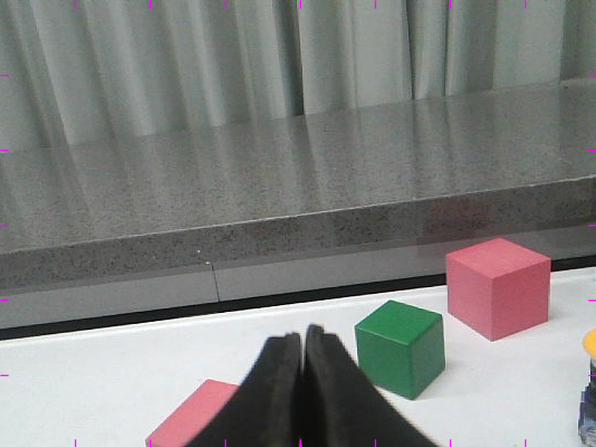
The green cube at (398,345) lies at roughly 39.4cm from the camera.
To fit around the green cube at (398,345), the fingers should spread 6.6cm.
